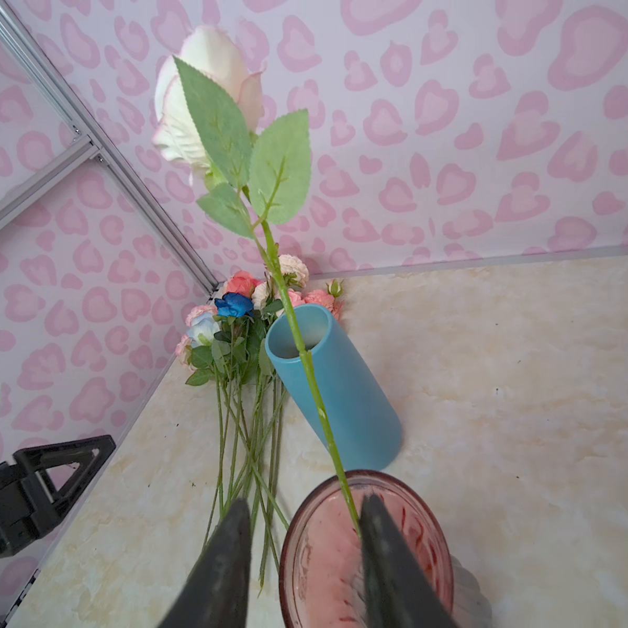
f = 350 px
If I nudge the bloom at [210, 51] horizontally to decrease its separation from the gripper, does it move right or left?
right
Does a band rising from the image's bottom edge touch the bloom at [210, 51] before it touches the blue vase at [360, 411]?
no
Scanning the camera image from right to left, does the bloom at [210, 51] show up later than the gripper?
yes
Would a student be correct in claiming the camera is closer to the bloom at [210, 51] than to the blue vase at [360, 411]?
yes
